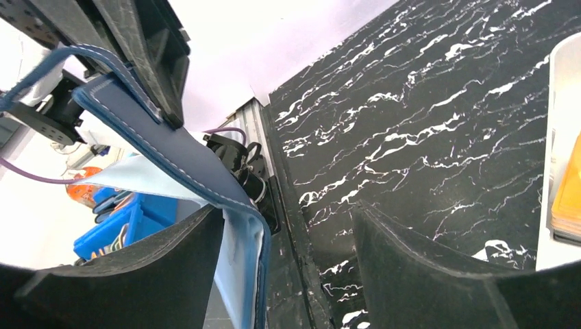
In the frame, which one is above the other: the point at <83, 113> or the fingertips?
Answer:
The point at <83, 113>
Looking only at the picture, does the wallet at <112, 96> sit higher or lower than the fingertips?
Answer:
Higher
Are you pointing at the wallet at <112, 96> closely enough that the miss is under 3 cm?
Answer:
No
